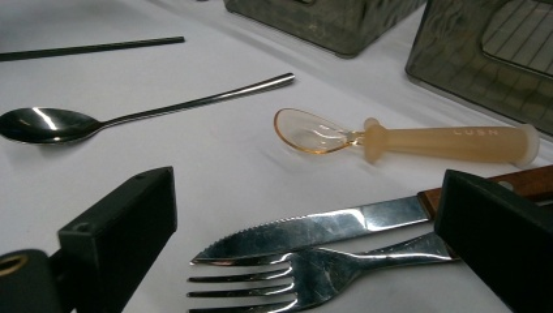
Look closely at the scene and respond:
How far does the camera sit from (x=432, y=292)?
0.360 ft

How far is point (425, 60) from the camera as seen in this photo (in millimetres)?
174

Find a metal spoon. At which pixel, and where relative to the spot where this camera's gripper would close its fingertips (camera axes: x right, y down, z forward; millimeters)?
[98,120], offset (-130, -31, 79)

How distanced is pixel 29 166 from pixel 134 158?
6.6 cm

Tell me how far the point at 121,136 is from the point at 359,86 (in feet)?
0.520

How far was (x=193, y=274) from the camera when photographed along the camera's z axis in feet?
0.402

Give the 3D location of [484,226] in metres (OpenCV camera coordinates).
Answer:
(0.053, 0.018, 0.072)

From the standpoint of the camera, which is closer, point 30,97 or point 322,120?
point 322,120

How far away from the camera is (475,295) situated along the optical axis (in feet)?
0.354

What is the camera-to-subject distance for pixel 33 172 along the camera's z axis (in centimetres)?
16.7

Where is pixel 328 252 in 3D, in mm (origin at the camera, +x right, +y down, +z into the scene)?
(22, 41, 121)

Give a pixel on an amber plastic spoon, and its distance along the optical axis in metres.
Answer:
(418,140), 0.146 metres

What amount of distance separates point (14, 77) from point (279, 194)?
0.251 m

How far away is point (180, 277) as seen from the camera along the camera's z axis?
0.401 ft

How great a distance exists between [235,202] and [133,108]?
0.110 m

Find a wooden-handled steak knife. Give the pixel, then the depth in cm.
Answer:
(326,230), 12.8 cm

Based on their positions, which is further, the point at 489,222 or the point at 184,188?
the point at 184,188

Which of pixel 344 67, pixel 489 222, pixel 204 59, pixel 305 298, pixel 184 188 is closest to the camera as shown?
pixel 489 222

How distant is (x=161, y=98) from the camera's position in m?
0.200

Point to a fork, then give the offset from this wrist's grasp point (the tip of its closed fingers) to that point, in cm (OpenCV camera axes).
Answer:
[307,273], offset (0.4, 4.2, 0.5)

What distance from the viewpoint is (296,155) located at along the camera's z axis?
15.8 cm
